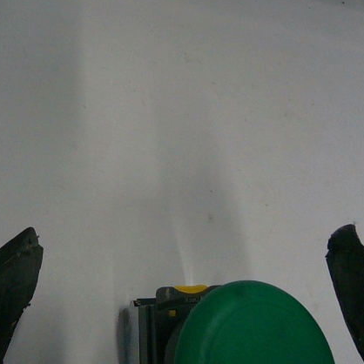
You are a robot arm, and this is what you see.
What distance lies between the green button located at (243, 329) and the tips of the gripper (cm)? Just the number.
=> 3.5
